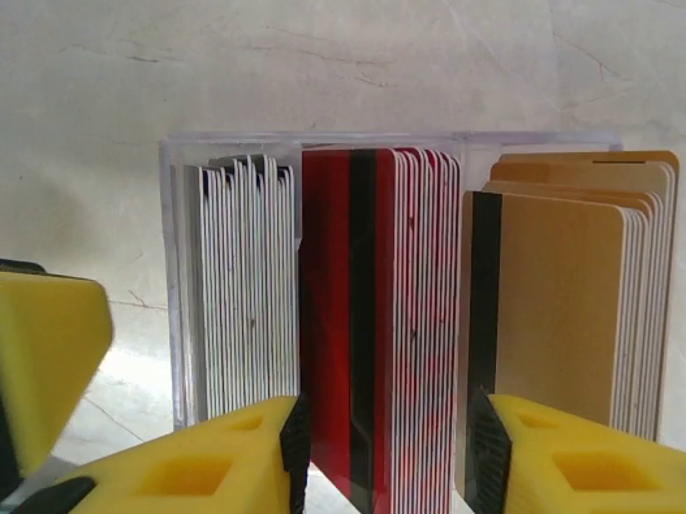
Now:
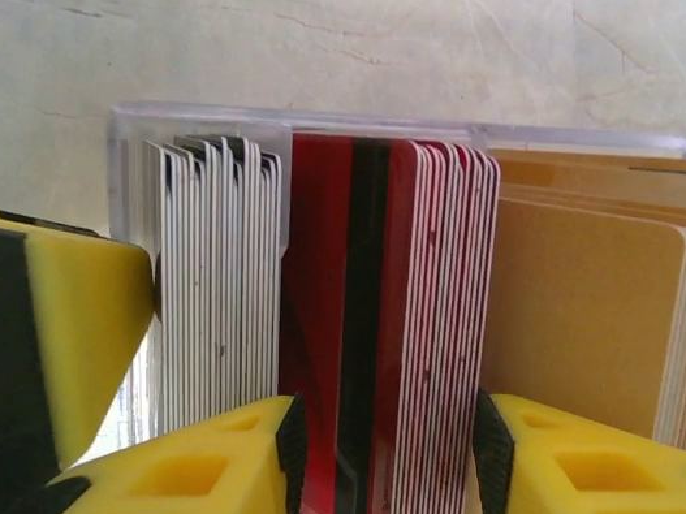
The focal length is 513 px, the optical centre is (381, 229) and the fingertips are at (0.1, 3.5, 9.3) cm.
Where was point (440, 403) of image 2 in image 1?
[426, 365]
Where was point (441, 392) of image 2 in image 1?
[427, 355]
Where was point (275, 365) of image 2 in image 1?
[296, 345]
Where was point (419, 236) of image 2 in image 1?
[400, 226]
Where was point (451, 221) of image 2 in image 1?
[425, 212]
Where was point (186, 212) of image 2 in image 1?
[220, 219]
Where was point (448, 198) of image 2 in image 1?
[421, 193]
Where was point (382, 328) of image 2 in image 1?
[375, 304]
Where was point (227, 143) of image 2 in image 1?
[250, 159]
